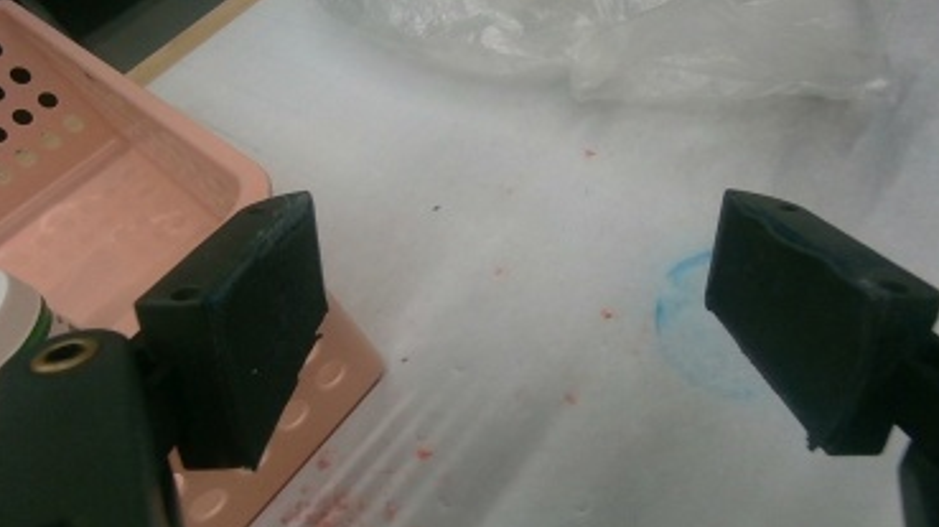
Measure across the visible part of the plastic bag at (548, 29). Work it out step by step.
Real span: about 25.1 cm
Edges: (367, 29), (874, 29)
Span in the image = 874 - 367 = 507 px
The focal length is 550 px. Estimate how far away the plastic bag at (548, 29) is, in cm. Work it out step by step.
Depth = focal length * real span / span in the image = 550 * 25.1 / 507 = 27.2 cm
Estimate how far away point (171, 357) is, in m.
0.07
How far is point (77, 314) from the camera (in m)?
0.24
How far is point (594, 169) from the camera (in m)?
0.21
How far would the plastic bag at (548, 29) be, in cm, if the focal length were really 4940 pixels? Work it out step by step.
Depth = focal length * real span / span in the image = 4940 * 25.1 / 507 = 244.6 cm
